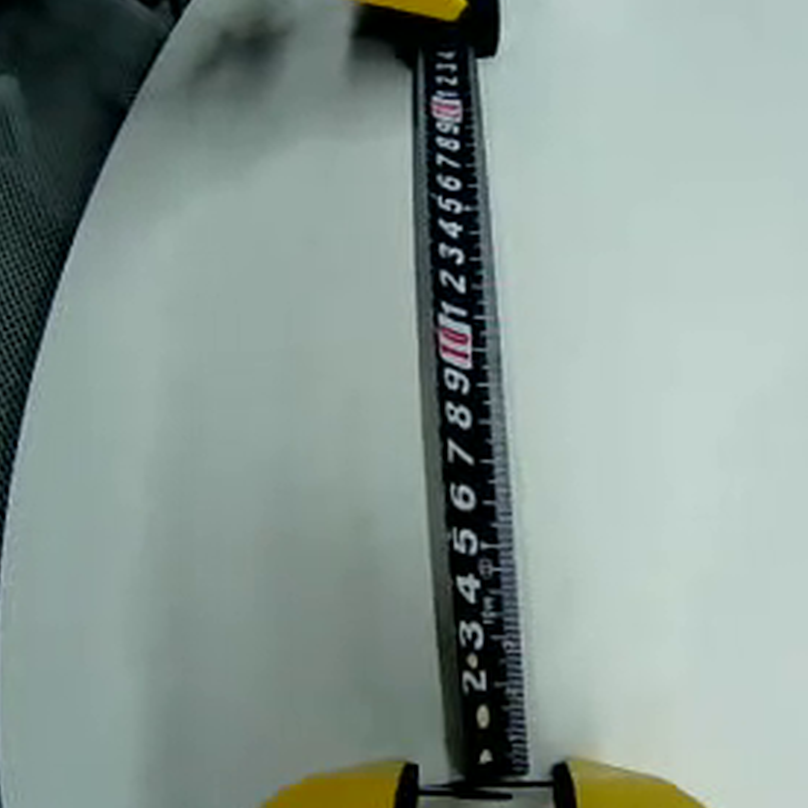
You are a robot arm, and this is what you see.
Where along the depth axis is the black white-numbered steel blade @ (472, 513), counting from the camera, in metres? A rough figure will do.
The black white-numbered steel blade @ (472, 513) sits about 0.14 metres away.
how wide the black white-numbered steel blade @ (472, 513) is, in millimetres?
Close to 19 millimetres.
